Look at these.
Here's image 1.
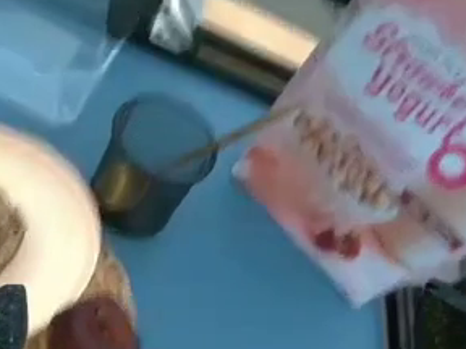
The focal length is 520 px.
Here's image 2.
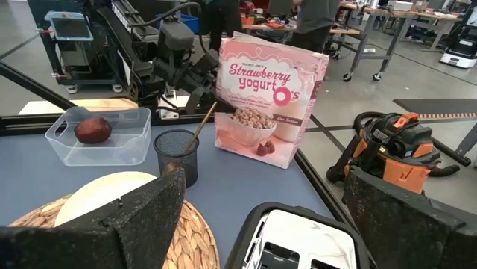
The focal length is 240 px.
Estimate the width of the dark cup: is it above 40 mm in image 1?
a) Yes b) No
a
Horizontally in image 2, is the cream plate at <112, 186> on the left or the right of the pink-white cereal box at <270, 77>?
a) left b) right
a
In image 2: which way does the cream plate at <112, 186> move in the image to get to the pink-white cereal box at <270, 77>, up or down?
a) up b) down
a
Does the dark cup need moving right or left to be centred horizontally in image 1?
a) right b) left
a
